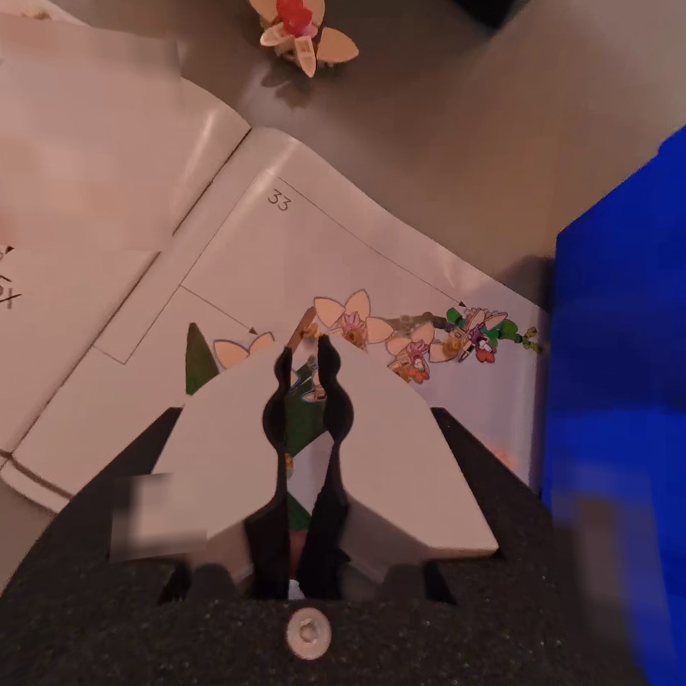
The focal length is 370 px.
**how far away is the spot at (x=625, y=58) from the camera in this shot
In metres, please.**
0.244 metres.

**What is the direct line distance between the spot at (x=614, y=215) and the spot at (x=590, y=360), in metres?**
roughly 0.057 metres

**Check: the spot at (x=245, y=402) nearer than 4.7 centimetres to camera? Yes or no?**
No

